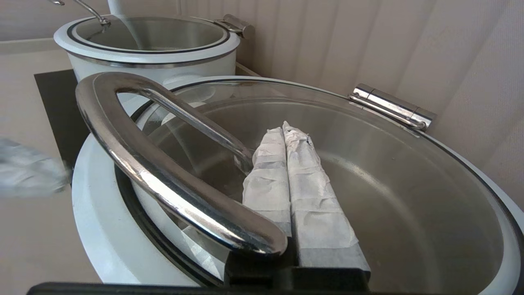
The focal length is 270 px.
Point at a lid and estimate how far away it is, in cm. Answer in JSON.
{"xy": [152, 38], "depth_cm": 61.0}
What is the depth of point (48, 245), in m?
0.287
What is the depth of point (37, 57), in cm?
68.1
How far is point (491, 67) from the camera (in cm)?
31.4
